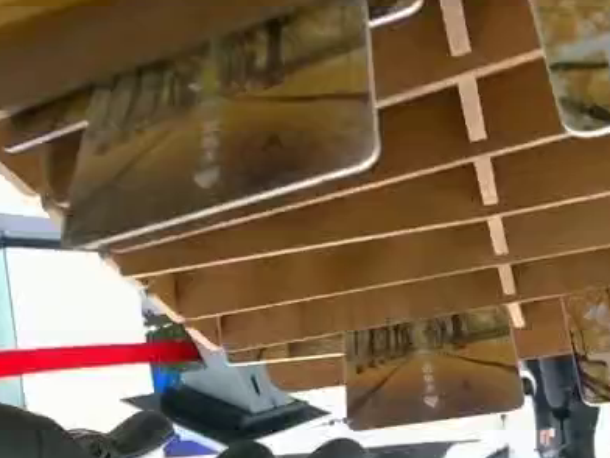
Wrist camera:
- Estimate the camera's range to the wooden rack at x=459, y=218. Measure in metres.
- The depth is 0.173 metres.
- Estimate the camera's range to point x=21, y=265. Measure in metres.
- The depth is 3.460 metres.
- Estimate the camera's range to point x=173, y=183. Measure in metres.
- The depth is 0.109 metres.
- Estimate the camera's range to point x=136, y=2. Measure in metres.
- The depth is 0.132 metres.
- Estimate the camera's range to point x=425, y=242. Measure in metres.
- The depth is 0.200 metres.
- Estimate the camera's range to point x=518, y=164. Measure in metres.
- The depth is 0.169 metres.
